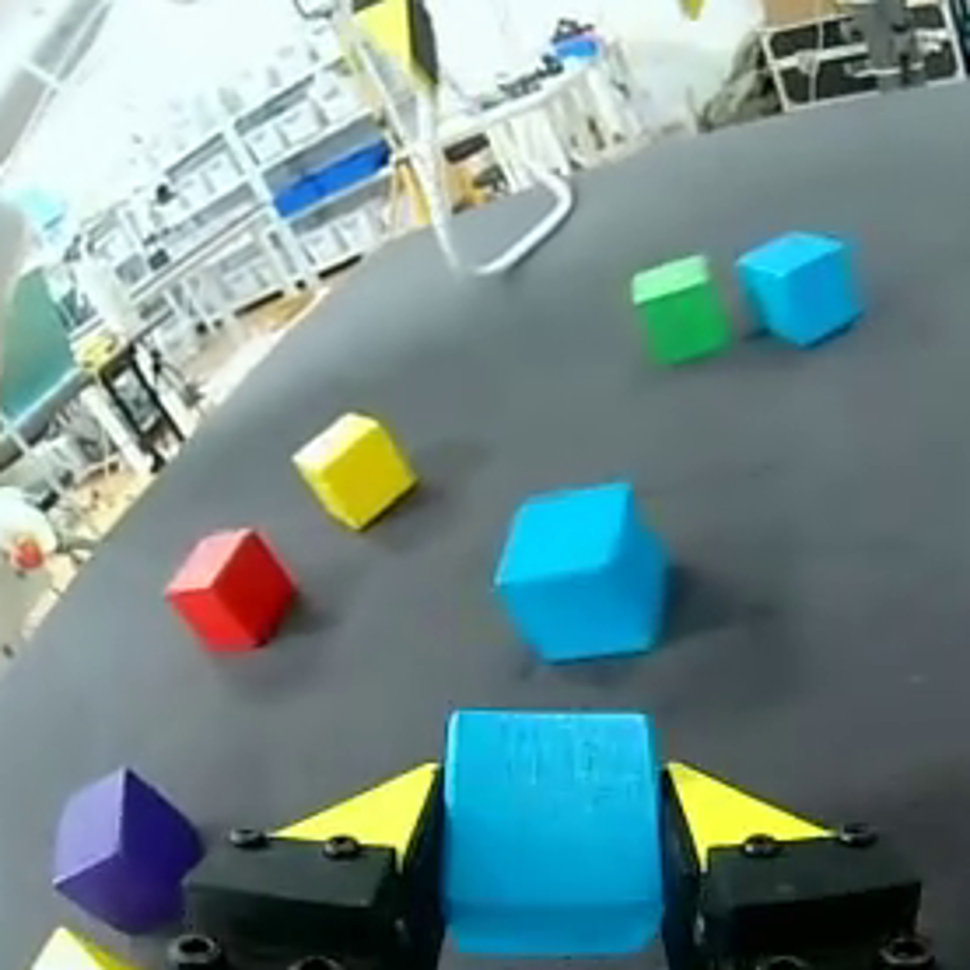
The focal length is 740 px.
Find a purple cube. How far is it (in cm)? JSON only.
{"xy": [124, 849], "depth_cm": 14.1}
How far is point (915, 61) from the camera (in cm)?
195.4
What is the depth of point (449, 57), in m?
3.781
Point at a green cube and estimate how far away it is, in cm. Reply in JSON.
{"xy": [677, 295], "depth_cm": 26.5}
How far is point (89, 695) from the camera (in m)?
0.260
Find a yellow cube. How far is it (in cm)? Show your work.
Pixel: (351, 463)
Endpoints: (326, 432), (387, 509)
Apparent size = √((387 − 326)² + (509 − 432)²) = 98 px
True size ≈ 3.8 cm
Depth = focal length × true size ÷ apparent size = 740 × 3.8 ÷ 98 = 28.7 cm
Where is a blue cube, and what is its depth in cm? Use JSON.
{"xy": [583, 565], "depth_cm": 16.3}
